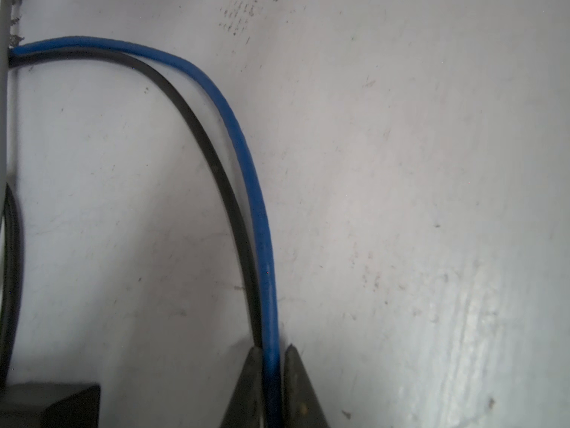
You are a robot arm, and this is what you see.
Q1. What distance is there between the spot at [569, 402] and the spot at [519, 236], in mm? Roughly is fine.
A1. 50 millimetres

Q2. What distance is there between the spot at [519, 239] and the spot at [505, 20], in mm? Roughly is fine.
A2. 91 millimetres

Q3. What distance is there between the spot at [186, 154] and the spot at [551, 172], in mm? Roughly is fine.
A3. 156 millimetres

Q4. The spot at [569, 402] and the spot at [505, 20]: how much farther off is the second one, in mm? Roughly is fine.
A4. 31 millimetres

